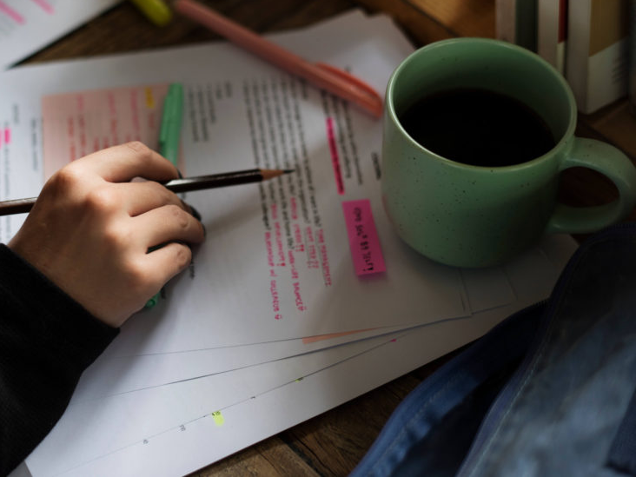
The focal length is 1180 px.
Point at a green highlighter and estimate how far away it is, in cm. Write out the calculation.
Position in the image: (169, 135)
Edge pixels: (150, 306), (175, 83)
Span in the image = sqrt((175 - 150)^2 + (306 - 83)^2) = 224 px
Physical span ≈ 11.3 cm
Distance = focal length * physical span / span in the image = 1180 * 11.3 / 224 = 59.5 cm
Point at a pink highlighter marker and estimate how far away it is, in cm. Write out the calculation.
Position in the image: (286, 57)
Edge pixels: (175, 2), (381, 107)
Span in the image = sqrt((381 - 175)^2 + (107 - 2)^2) = 231 px
Physical span ≈ 12.1 cm
Distance = focal length * physical span / span in the image = 1180 * 12.1 / 231 = 61.8 cm
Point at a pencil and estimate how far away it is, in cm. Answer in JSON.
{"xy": [168, 184], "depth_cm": 56.0}
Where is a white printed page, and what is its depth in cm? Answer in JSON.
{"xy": [233, 216], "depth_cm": 57.2}
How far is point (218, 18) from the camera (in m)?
0.63
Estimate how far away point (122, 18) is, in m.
0.66
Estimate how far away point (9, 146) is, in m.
0.60
